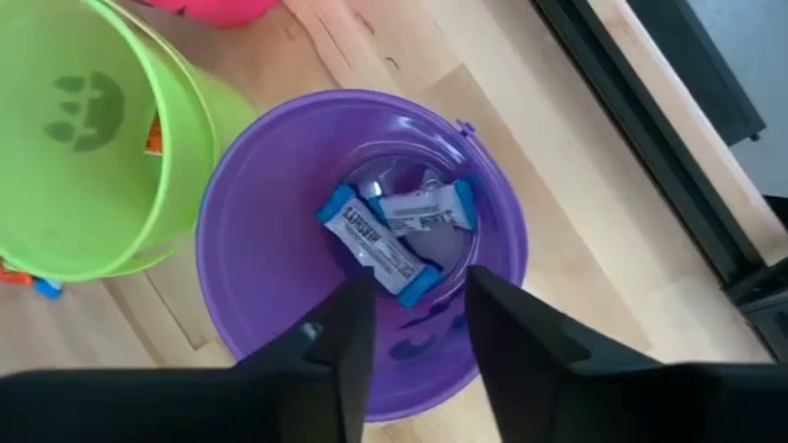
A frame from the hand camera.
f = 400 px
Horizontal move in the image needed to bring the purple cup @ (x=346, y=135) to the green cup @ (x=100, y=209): left.
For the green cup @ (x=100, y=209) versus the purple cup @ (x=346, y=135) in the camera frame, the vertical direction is down.
